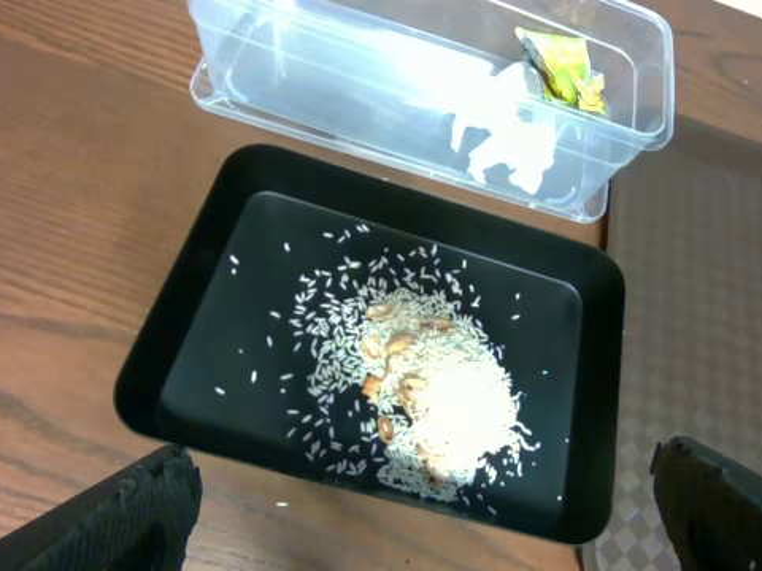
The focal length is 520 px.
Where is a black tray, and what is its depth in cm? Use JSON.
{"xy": [284, 197], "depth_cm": 35.7}
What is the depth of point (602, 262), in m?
0.35
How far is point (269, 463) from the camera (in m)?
0.29
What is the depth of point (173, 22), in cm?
40.2
